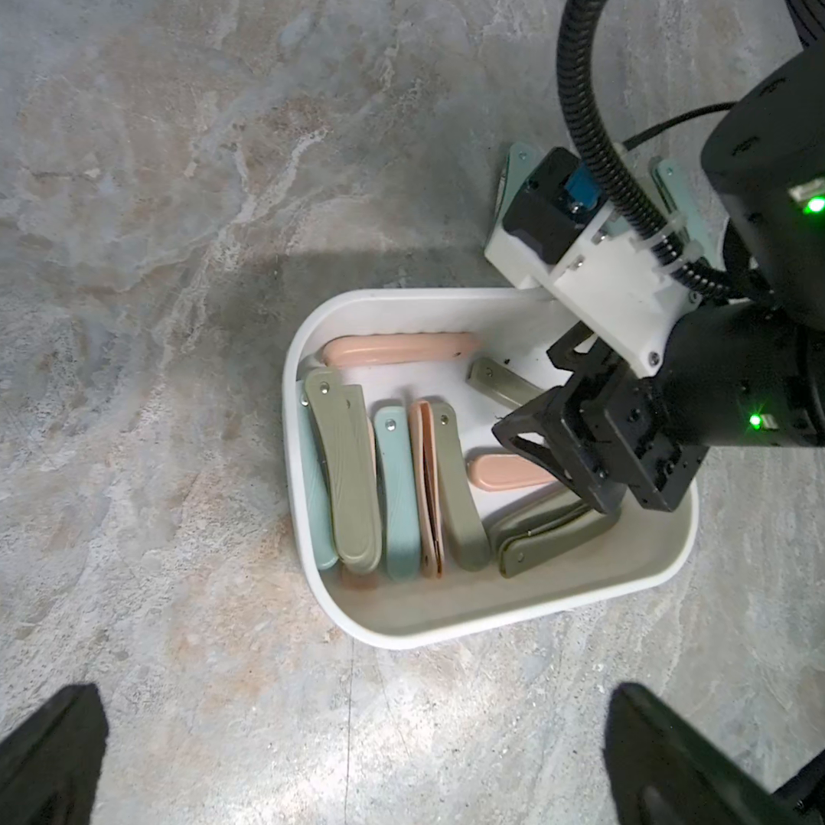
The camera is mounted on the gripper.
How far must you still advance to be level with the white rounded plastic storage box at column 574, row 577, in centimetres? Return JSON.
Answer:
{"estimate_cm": 16.9}
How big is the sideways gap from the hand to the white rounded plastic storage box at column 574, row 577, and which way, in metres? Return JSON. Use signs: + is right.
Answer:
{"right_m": 0.134}
